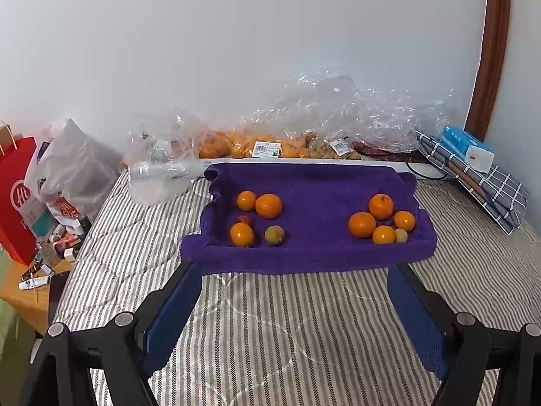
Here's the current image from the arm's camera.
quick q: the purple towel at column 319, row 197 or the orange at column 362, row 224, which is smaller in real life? the orange
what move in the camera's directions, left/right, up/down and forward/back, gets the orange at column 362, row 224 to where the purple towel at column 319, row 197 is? left by 0.056m, up by 0.038m and forward by 0.086m
